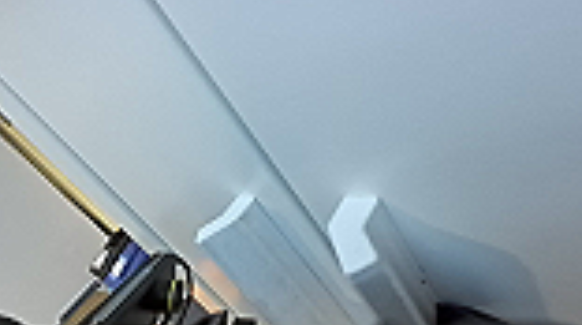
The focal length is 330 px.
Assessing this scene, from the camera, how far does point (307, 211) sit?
0.13 metres

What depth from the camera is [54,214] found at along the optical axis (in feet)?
5.74

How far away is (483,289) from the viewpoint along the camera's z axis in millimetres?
104

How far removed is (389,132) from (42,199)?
214.4 centimetres

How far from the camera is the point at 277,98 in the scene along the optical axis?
3.99 inches

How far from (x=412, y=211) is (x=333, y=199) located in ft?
0.09

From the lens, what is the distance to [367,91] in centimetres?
8.1

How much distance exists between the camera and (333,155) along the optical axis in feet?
0.34

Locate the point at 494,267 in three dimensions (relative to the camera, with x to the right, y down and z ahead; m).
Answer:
(0.059, 0.031, 0.096)

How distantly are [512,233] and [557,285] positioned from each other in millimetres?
20

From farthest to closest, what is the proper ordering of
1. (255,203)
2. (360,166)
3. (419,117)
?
(255,203), (360,166), (419,117)

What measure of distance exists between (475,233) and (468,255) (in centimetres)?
1.1

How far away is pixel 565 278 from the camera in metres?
0.08

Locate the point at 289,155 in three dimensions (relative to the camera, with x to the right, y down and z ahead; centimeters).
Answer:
(-0.1, -0.3, 11.7)

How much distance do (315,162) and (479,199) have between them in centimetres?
4.9

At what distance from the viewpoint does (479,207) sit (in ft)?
0.28

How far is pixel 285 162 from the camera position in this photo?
0.399 ft

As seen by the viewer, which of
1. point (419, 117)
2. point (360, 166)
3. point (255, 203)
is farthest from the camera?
point (255, 203)

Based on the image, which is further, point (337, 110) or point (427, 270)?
point (427, 270)

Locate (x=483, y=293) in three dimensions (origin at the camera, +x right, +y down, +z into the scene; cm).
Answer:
(6.2, 4.2, 10.5)

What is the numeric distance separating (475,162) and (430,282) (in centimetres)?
5.8

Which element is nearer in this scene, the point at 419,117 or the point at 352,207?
the point at 419,117
